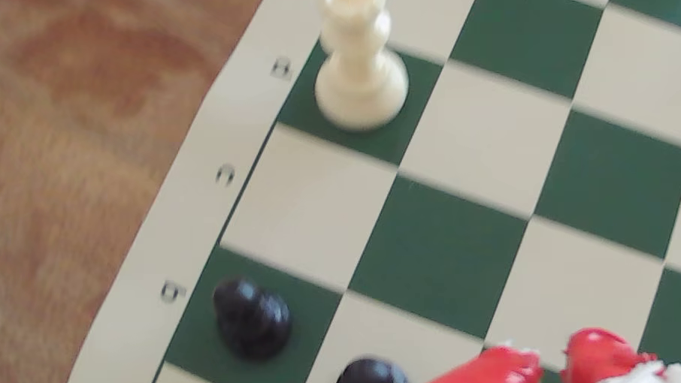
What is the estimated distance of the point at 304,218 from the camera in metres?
0.236

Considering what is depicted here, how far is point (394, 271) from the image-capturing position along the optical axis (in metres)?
0.229

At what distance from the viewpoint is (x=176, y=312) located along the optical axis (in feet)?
0.755

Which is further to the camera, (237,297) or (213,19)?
(213,19)

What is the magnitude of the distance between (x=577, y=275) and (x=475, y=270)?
2.6cm

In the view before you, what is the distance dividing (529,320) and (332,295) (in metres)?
0.049

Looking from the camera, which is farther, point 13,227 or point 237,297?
point 13,227

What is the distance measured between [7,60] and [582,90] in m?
0.170

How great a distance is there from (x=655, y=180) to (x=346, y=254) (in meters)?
0.082

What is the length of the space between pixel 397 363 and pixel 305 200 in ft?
0.157

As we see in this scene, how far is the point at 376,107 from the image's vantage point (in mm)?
239

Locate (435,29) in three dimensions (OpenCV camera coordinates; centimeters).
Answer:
(2.6, -4.4, 25.1)

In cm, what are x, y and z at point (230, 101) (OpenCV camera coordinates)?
(-3.0, -2.4, 24.8)

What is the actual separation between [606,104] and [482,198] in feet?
0.142

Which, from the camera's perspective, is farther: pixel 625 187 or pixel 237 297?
pixel 625 187

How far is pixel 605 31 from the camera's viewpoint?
9.75 inches

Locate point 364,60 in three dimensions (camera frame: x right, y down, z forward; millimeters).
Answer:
(6, -32, 226)

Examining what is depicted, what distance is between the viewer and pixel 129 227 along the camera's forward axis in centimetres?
24.0

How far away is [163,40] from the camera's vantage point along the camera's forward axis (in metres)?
0.258

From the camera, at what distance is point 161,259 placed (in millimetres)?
235

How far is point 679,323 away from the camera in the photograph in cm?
21.8
